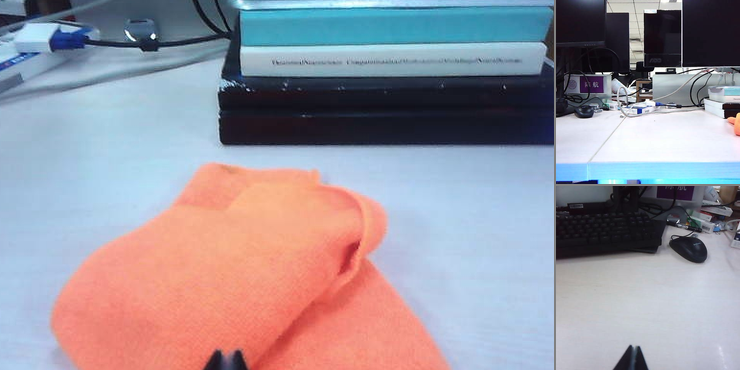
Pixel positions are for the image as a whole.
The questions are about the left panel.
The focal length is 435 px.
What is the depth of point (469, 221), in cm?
29.9
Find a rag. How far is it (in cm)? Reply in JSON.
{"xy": [253, 313], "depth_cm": 19.1}
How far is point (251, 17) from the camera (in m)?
0.366
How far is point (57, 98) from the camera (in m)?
0.467
